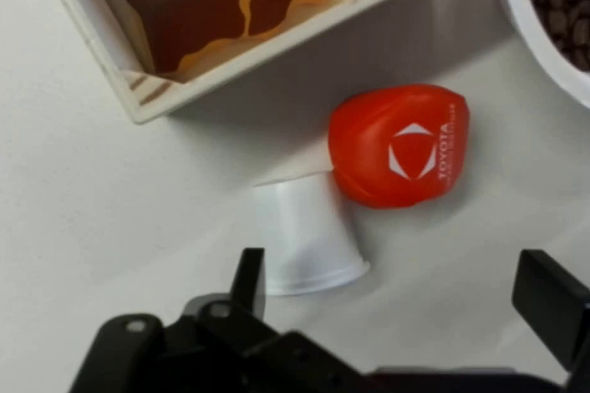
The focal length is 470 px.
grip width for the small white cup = 42 millimetres
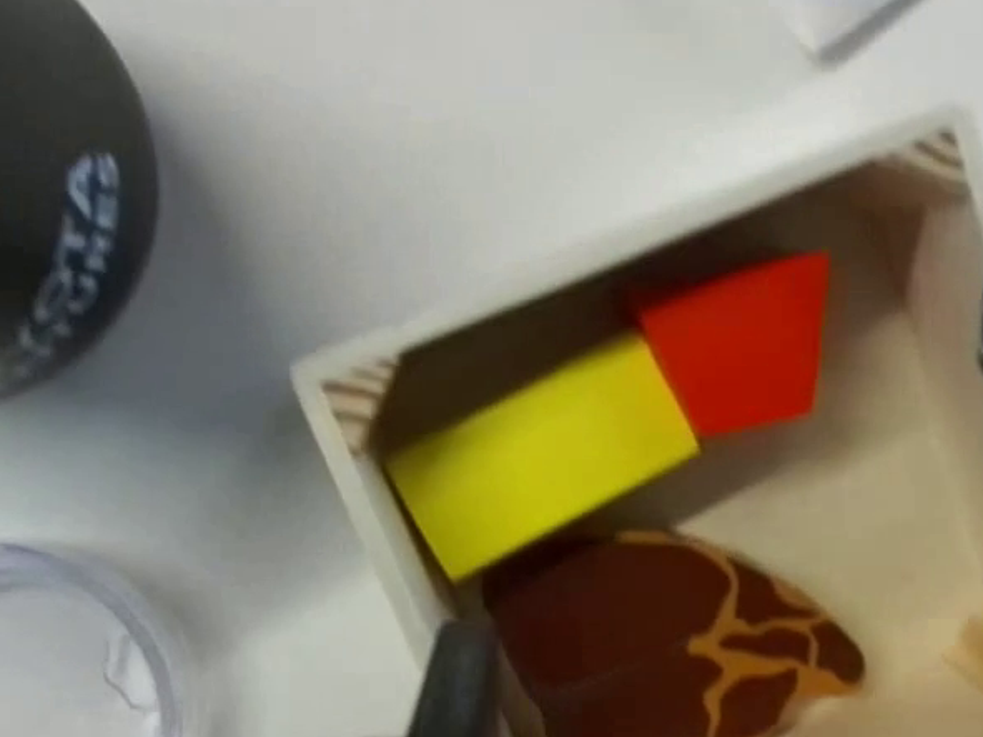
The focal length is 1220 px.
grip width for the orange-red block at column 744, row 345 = 33 millimetres
